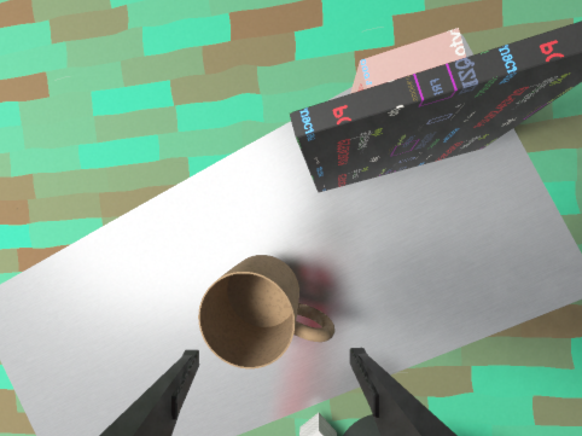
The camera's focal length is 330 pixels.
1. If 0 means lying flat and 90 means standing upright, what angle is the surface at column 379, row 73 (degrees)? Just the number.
0
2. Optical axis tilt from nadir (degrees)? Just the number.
8
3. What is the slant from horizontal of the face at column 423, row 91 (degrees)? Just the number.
9
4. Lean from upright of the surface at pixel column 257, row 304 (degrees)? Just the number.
90
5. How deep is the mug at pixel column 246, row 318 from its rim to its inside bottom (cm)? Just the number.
6.7
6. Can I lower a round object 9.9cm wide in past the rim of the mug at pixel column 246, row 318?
no
